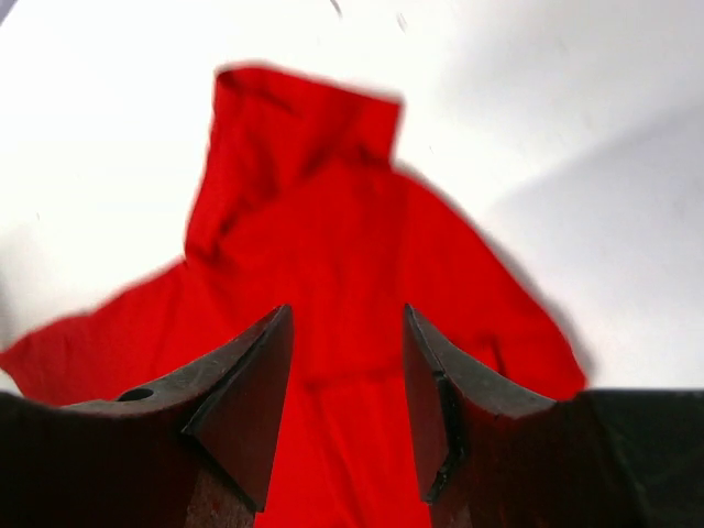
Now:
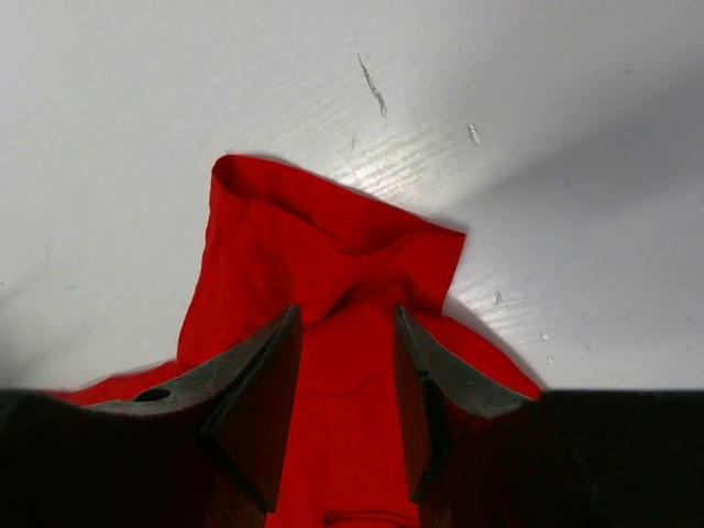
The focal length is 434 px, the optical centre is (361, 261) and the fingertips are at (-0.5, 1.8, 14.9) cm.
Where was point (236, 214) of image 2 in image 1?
[233, 109]
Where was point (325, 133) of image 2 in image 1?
[296, 34]
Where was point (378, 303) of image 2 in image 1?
[339, 165]
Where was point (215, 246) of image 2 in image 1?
[217, 140]
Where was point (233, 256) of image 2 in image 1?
[231, 146]
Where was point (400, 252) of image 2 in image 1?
[353, 120]
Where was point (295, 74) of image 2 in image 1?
out of view
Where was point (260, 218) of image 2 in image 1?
[251, 111]
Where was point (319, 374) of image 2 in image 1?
[296, 235]
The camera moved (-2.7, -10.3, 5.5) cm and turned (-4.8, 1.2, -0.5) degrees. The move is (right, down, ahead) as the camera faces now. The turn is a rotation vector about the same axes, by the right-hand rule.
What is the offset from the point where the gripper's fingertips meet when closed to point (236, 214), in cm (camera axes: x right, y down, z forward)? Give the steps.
In image 1: (233, 109)
Lens distortion: small
Corrected for the turn = (233, 109) rotated by (4.8, -1.2, 0.5) degrees = (220, 64)
Disparity in y = 64 − 214 = -150 px
Pixels from centre = 64 − 261 = -197 px
Depth = (focal length × move down − pixels from centre × move ahead) / disparity = (434 × (-10.3) − (-197) × 5.5) / (-150) = (-4470.2 − (-1083.5)) / (-150) = -3386.7 / (-150) = 22.6 cm
Right of the camera = (x − centre x) × depth / focal length = (236 − 361) × 22.6 / 434 = -6.5 cm
Down from the camera = (y − centre y) × depth / focal length = (214 − 261) × 22.6 / 434 = -2.4 cm
Offset = (right, down, depth) − fingertips = (-6.5, -2.4, 22.6) − (-0.5, 1.8, 14.9) = (-6.0, -4.2, 7.7) cm
Is that point where the fingertips would close? no
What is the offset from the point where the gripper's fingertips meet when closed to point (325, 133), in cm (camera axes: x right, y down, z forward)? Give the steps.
In image 1: (296, 34)
Lens distortion: small
Corrected for the turn = (296, 34) rotated by (4.8, -1.2, 0.5) degrees = (285, -16)
Disparity in y = -16 − 133 = -149 px
Pixels from centre = -16 − 261 = -277 px
Depth = (focal length × move down − pixels from centre × move ahead) / disparity = (434 × (-10.3) − (-277) × 5.5) / (-149) = (-4470.2 − (-1523.5)) / (-149) = -2946.7 / (-149) = 19.8 cm
Right of the camera = (x − centre x) × depth / focal length = (325 − 361) × 19.8 / 434 = -1.6 cm
Down from the camera = (y − centre y) × depth / focal length = (133 − 261) × 19.8 / 434 = -5.8 cm
Offset = (right, down, depth) − fingertips = (-1.6, -5.8, 19.8) − (-0.5, 1.8, 14.9) = (-1.1, -7.6, 4.9) cm
Is that point where the fingertips would close? no
